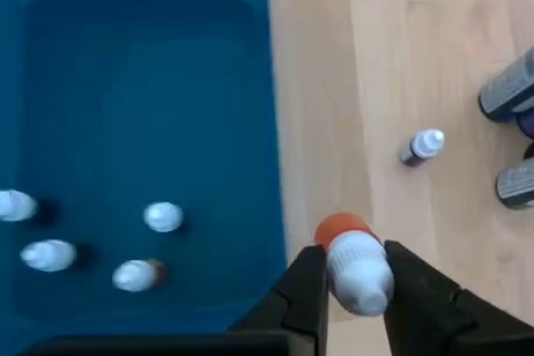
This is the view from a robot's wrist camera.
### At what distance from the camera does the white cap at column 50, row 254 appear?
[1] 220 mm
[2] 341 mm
1

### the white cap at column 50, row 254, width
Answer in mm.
18 mm

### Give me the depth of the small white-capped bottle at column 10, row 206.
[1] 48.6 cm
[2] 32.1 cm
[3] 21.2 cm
3

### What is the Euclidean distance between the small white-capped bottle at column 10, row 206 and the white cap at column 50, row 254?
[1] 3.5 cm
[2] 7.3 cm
1

